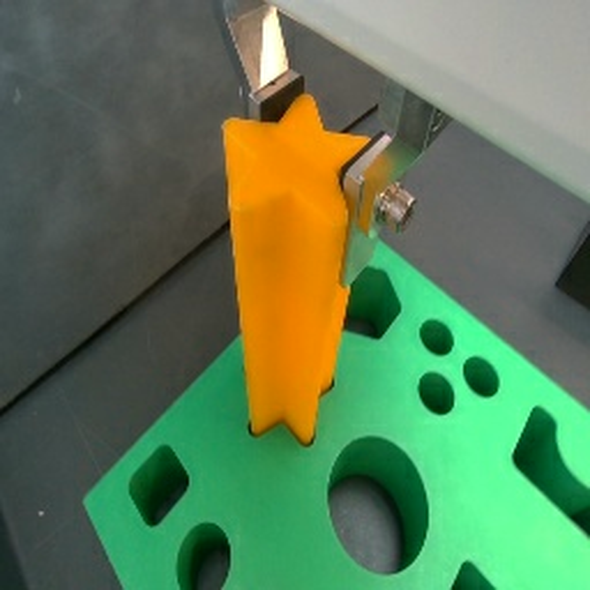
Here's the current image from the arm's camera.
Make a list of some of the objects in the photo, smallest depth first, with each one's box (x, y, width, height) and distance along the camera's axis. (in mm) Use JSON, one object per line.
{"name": "green board with holes", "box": [85, 247, 505, 343], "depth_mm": 197}
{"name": "black block", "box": [558, 224, 32, 85], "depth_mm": 306}

